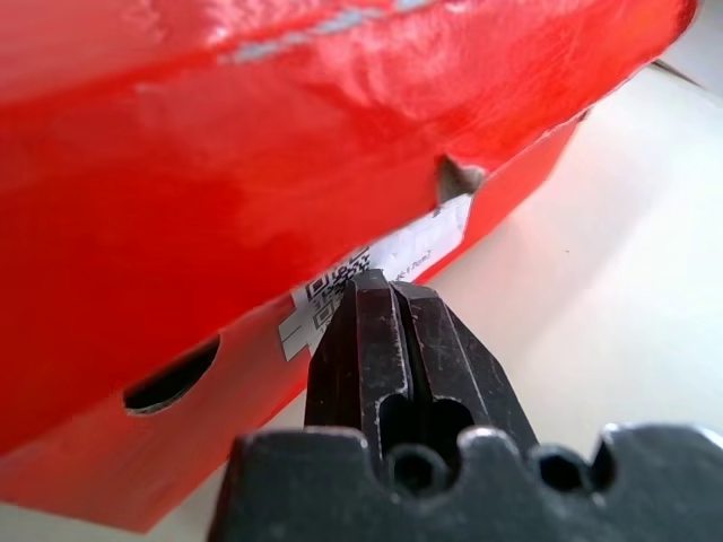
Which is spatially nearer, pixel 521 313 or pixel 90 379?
pixel 90 379

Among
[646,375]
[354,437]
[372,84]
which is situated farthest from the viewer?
[646,375]

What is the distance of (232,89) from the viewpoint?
6.1 cm

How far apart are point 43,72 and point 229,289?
0.038m

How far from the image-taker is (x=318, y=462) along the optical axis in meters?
0.049

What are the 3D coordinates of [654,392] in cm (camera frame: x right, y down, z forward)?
(10.8, 4.4, 16.1)

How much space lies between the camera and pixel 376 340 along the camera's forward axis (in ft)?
0.236

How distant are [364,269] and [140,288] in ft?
0.163

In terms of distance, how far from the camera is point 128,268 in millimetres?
61

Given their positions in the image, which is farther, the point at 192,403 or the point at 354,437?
the point at 192,403

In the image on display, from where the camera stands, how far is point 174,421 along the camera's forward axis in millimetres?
86

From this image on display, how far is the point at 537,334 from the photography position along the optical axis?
173 mm

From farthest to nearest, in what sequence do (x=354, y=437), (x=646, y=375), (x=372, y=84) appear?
(x=646, y=375)
(x=372, y=84)
(x=354, y=437)

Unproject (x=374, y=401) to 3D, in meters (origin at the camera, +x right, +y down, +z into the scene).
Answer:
(0.002, 0.018, 0.061)

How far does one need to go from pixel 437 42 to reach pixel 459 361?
0.180 ft

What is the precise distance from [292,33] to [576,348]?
0.509 feet

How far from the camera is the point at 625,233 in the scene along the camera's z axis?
206 mm

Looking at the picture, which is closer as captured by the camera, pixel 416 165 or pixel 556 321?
pixel 416 165

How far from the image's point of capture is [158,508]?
108 mm

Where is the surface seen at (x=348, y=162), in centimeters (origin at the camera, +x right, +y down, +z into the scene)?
(-0.2, -1.9, 7.8)

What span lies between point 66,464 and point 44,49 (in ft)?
0.213

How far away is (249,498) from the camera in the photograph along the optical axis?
4.4cm
